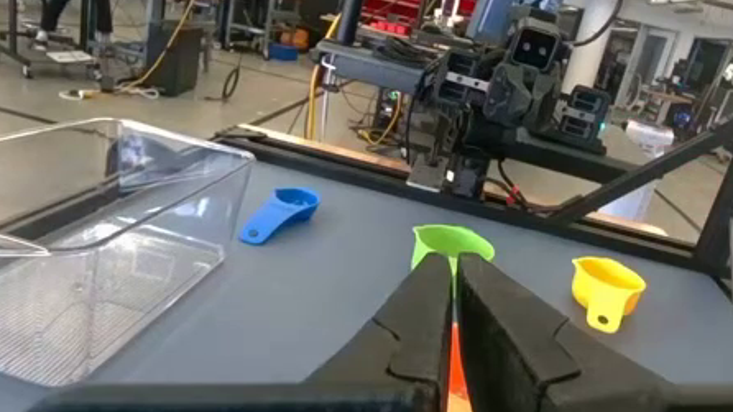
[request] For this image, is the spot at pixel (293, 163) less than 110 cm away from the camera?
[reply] Yep
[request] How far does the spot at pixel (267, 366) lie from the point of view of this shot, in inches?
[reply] About 14.9 in
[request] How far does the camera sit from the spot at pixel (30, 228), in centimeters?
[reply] About 45.2 cm
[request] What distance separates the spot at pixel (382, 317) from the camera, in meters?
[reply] About 0.077 m
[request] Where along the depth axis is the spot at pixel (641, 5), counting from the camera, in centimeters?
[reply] About 417.0 cm
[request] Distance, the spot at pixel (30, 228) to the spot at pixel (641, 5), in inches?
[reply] About 189.4 in
